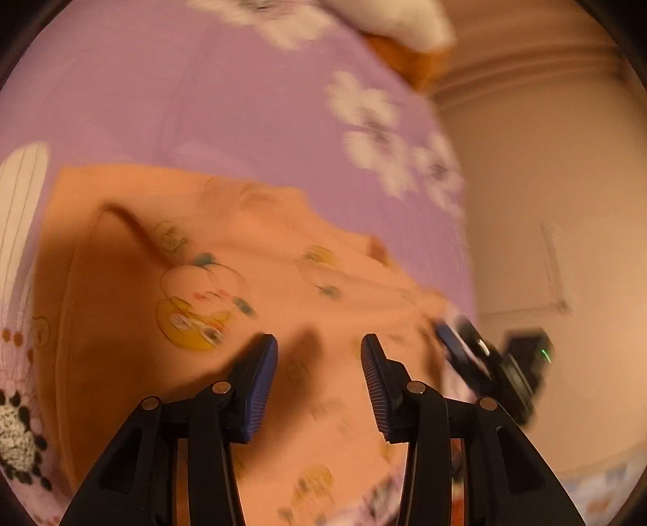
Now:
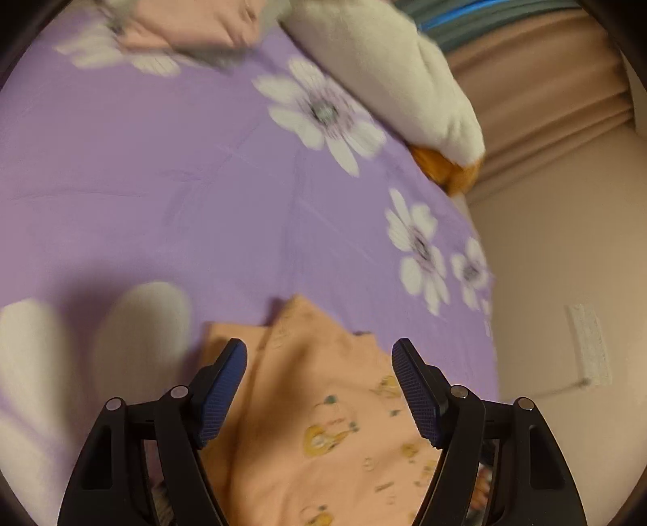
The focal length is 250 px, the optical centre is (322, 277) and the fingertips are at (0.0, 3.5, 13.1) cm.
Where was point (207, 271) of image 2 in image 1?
[71, 117]
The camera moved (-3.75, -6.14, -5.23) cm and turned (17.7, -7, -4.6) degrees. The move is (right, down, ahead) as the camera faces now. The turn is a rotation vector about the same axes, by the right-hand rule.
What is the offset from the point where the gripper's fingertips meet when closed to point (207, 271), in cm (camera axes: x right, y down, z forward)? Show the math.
Same point in image 1: (71, 117)
Lens distortion: too large to triangulate
Depth ~ 14.5 cm
Right of the camera ~ -7.2 cm
Down from the camera ~ -0.4 cm
From the fingertips = (right, down, depth) - fingertips = (-7.2, -0.4, 14.5) - (0.0, 3.5, 13.1) = (-7.2, -3.9, 1.4) cm
If I closed now, would that point be between the fingertips? no
